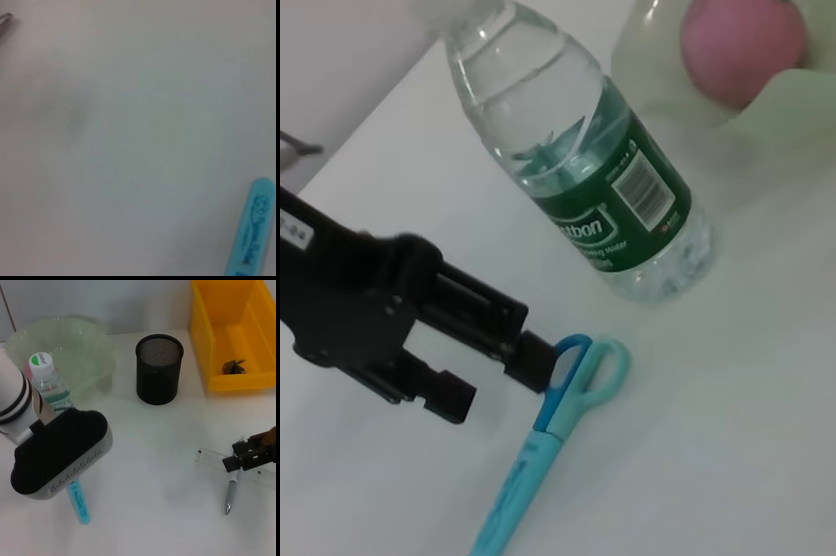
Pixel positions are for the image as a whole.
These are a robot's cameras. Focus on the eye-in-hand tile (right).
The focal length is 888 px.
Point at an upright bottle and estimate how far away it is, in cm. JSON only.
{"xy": [585, 162], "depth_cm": 36.6}
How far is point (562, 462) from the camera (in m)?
0.402
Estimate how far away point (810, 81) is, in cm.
36.7
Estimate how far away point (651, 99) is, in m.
0.461
